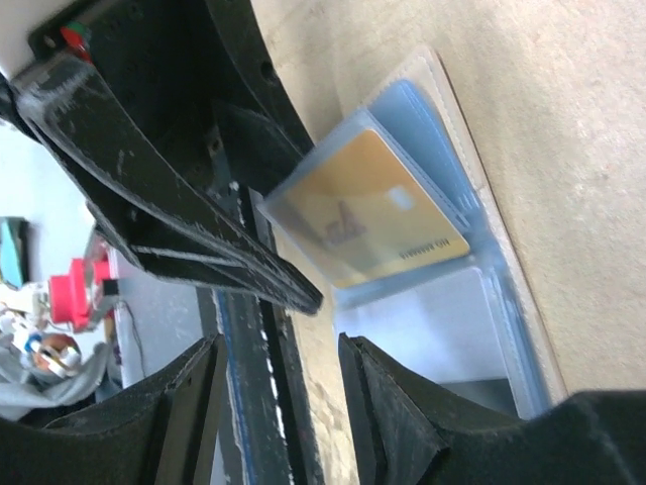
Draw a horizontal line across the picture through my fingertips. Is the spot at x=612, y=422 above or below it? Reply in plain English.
In the picture, the spot at x=612, y=422 is below the fingertips.
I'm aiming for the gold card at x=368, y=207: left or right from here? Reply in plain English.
To bring the tool in line with the gold card at x=368, y=207, nudge it right.
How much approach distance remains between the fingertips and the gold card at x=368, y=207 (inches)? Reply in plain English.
The along-axis distance from the fingertips to the gold card at x=368, y=207 works out to 1.7 in.
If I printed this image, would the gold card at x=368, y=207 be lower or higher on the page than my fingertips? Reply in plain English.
In the image, the gold card at x=368, y=207 appears higher than the fingertips.
